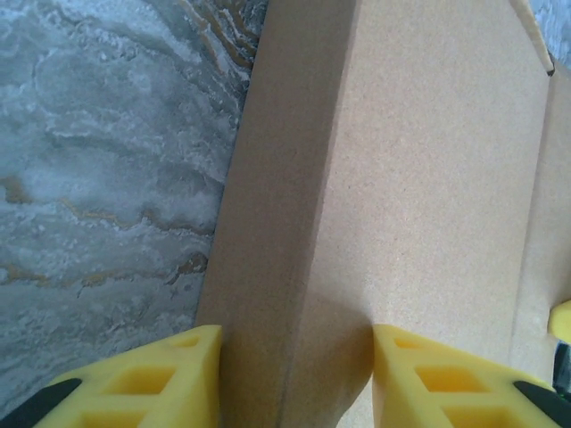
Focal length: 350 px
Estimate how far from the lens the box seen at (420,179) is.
About 10.9 centimetres
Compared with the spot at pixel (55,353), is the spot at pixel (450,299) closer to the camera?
No
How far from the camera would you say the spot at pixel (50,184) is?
About 8.6 centimetres
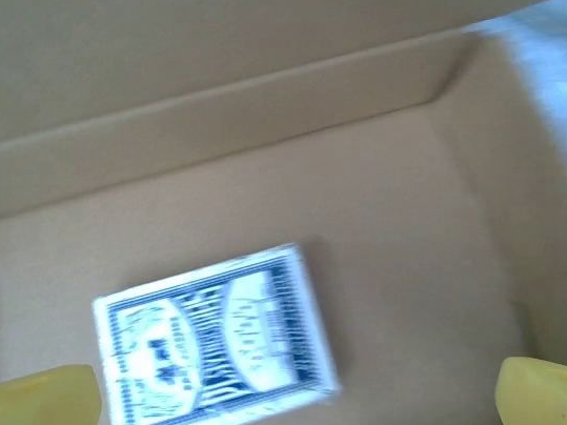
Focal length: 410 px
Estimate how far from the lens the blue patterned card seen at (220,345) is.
About 16.8 centimetres
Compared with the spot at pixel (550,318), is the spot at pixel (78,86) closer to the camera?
Yes
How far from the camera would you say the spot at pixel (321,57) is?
About 16.1 centimetres
